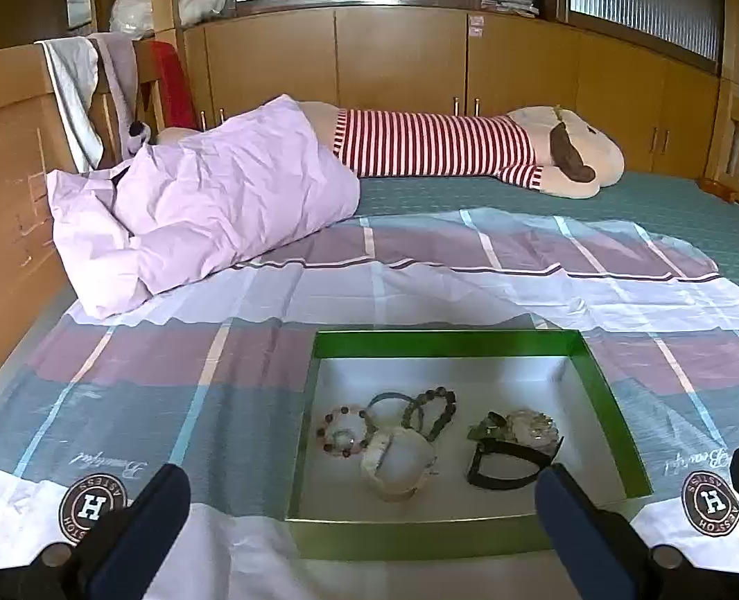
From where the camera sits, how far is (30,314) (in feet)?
1.677

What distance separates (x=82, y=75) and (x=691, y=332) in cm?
112.9

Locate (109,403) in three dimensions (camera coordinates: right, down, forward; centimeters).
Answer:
(-30.5, 11.4, 42.1)

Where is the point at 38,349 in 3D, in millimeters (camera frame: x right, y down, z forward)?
(-487, 58, 487)

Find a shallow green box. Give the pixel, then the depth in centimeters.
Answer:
[416, 540], 26.0 centimeters

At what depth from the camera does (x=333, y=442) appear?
1.255ft

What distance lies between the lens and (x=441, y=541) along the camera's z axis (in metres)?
0.263

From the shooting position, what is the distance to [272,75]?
1.111 meters

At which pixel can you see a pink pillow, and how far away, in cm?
(195, 211), 62.7 cm

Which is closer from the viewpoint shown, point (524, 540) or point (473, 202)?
point (524, 540)

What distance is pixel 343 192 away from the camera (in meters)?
0.766

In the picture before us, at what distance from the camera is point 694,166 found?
4.152ft

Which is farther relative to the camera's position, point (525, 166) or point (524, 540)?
point (525, 166)

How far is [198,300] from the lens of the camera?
1.943ft

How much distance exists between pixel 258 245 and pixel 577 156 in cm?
81.3

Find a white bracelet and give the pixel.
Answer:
(396, 457)

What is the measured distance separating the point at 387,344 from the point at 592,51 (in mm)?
1298

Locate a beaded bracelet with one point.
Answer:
(344,436)

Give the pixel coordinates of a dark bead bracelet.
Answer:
(430, 409)

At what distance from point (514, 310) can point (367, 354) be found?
238 mm

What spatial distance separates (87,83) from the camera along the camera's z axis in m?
0.607

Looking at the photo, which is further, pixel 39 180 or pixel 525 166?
pixel 525 166

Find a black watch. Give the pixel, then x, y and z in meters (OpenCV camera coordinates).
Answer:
(503,464), at (0.124, 0.148, 0.356)
